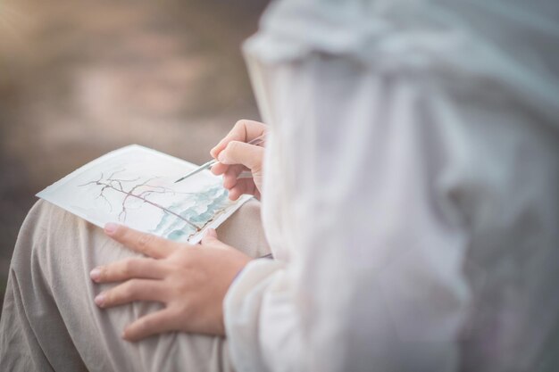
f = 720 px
Prompt: depth from camera for the white paper
I need it in centimetres.
Response: Around 82.6 centimetres.

Prompt: Need the white paper's length. I need it in centimetres.
Response: About 23.0 centimetres.

